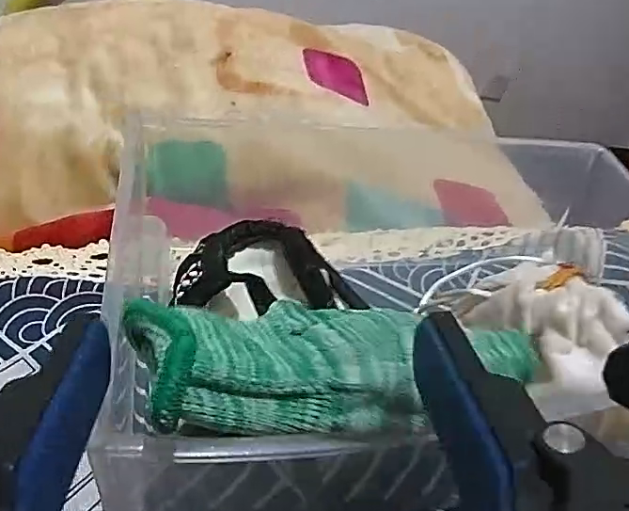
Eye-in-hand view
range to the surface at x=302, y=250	23.5 centimeters.
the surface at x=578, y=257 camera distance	31.8 centimeters.
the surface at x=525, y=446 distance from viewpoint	8.2 centimeters.
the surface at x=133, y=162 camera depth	21.1 centimeters.
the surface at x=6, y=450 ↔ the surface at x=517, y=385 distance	8.3 centimeters.
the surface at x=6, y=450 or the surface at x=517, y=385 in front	The surface at x=6, y=450.
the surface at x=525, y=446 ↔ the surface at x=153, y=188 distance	21.5 centimeters.
